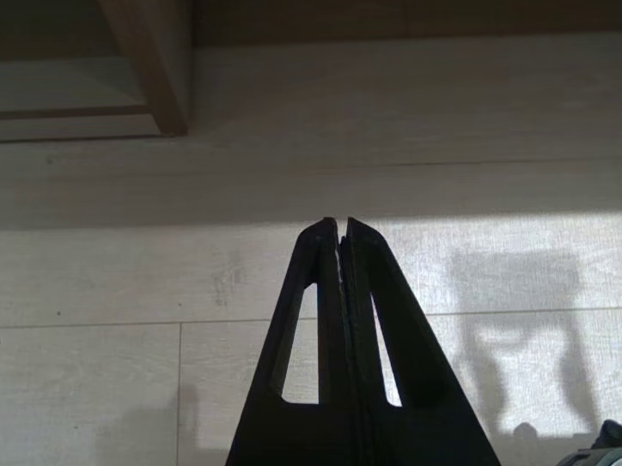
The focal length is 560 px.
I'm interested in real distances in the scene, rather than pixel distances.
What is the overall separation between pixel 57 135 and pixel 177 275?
0.818ft

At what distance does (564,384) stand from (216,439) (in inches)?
15.86

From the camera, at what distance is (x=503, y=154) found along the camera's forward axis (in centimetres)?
73.7

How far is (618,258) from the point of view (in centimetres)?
69.3

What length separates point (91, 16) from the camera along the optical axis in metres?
0.71

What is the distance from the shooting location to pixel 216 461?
610mm

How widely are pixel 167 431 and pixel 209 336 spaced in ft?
0.38

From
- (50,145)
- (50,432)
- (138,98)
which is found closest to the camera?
(50,432)

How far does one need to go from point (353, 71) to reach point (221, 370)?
43.5 centimetres

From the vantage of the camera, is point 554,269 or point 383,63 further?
point 383,63

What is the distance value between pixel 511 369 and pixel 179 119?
50.3 centimetres

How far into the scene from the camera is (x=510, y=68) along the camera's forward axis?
2.552 feet

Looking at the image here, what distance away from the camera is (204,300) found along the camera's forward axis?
67.2cm

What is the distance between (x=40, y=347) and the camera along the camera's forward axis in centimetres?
65.1

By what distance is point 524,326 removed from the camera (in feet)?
2.18

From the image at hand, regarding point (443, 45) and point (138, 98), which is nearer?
point (138, 98)

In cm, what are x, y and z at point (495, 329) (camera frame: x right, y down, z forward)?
(21.9, 11.5, 66.4)

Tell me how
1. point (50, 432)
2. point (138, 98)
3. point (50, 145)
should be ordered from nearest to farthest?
point (50, 432)
point (138, 98)
point (50, 145)

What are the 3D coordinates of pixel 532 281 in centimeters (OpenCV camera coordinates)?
(26.9, 6.0, 68.4)

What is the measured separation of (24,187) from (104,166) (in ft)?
0.35

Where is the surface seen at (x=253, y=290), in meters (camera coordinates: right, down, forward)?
(-0.070, 0.070, 0.677)

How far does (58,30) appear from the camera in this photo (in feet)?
2.31
